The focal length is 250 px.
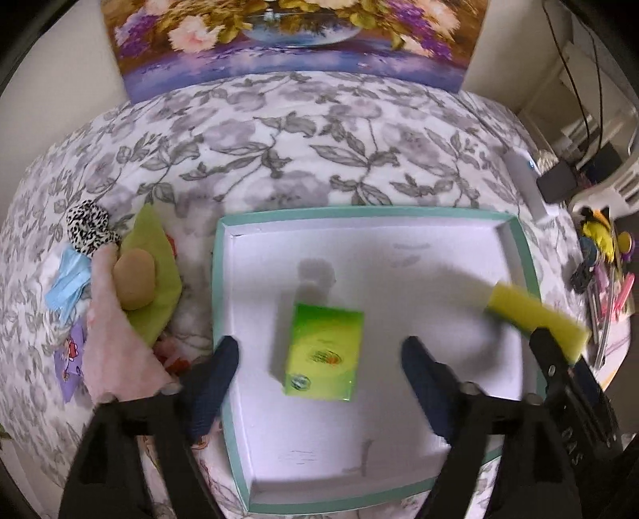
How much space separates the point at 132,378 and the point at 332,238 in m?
0.183

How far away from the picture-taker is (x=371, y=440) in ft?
0.531

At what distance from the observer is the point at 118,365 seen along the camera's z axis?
106mm

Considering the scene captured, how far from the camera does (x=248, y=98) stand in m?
0.261

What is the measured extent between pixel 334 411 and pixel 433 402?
0.365 ft

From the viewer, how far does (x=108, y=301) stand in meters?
0.124

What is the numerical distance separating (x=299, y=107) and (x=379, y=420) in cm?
34.5

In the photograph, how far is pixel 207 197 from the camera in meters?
0.213

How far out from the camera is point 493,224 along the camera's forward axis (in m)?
0.217

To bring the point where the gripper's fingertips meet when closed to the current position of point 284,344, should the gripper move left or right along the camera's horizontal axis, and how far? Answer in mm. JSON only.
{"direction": "left", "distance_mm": 26}

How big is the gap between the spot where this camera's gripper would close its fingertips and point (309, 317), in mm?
33

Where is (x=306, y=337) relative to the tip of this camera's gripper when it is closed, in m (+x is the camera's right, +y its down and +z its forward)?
(-0.008, 0.007, 0.029)

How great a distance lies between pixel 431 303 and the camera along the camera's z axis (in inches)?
7.68

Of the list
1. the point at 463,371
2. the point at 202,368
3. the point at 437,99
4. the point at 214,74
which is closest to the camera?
the point at 202,368

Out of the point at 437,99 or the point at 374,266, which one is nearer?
the point at 374,266

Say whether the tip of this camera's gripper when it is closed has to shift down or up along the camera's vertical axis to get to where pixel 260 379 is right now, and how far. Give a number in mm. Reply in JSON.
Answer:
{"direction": "down", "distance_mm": 45}

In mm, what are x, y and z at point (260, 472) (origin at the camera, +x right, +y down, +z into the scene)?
(-48, 162, 149)

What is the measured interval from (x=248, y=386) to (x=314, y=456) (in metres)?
0.079

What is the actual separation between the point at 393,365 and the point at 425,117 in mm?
314

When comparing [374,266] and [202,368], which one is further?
[374,266]

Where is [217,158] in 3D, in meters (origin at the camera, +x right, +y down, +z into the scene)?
(-0.109, -0.125, 0.227)

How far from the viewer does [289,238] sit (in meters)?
0.202

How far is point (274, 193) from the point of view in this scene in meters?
0.218

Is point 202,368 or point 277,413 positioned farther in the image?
point 277,413

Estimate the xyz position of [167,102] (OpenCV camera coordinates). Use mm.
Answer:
(-238, -273, 262)

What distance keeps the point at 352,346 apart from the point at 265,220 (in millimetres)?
113

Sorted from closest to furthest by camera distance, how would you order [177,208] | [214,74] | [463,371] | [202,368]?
[202,368] → [463,371] → [177,208] → [214,74]
